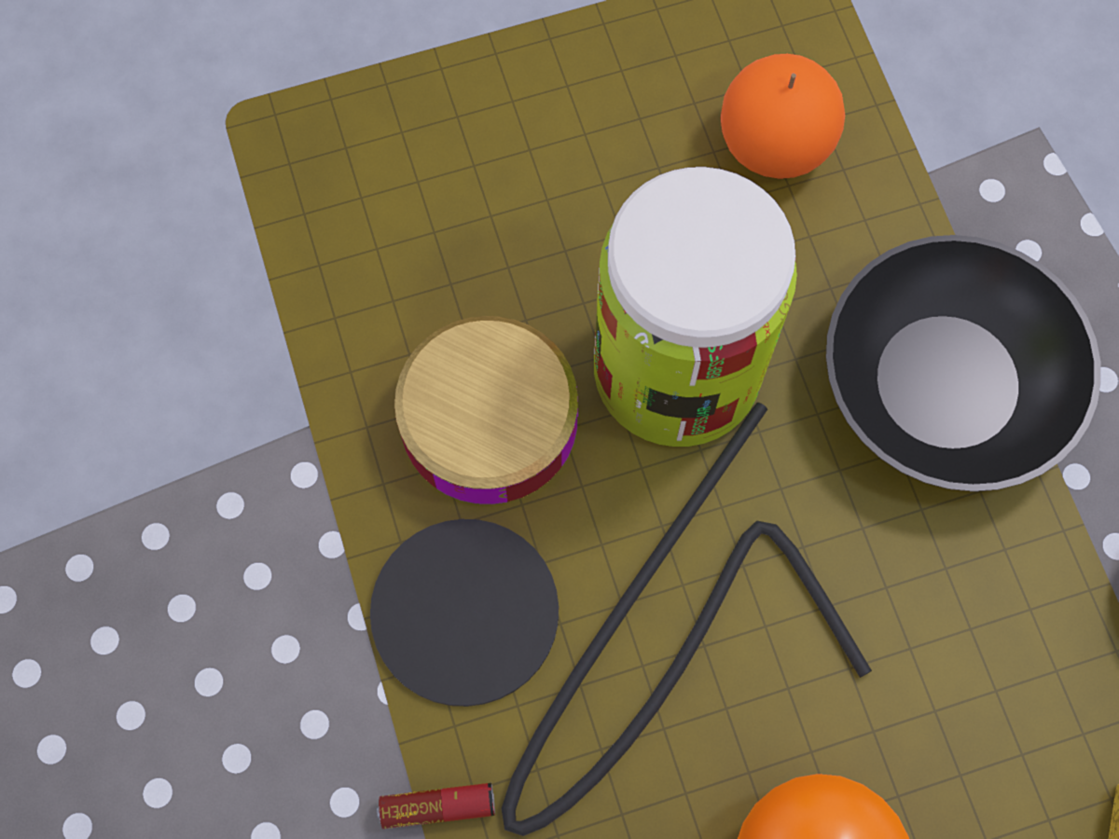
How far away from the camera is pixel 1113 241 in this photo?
149.8cm

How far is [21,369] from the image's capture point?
1.46m

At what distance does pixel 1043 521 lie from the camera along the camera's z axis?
716 millimetres

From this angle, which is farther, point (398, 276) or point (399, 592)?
point (398, 276)

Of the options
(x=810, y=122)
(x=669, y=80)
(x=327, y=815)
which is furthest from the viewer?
(x=669, y=80)

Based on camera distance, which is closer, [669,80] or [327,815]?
[327,815]

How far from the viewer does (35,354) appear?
146.0 cm

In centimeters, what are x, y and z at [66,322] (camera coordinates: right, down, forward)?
(-47.9, -9.5, 147.1)

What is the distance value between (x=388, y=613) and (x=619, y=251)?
208 mm

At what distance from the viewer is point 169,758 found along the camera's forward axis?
26.83 inches

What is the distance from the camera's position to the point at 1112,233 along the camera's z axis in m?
1.50

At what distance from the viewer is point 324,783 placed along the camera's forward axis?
2.224ft

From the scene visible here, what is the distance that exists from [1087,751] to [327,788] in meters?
0.34

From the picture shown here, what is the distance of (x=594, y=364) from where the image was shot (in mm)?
726

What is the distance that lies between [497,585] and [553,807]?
0.10m

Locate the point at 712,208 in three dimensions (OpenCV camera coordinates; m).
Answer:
(0.062, -0.086, 0.614)

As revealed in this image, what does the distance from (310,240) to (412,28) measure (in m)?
0.87
